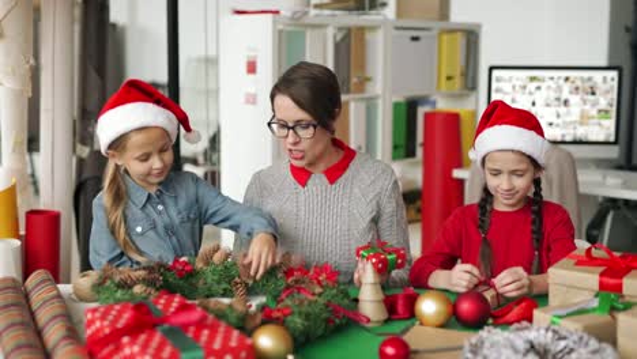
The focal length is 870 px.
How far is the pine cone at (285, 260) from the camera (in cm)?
190.7
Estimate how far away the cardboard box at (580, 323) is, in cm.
151.3
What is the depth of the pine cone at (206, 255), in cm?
190.6
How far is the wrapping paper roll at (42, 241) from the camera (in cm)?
297.3
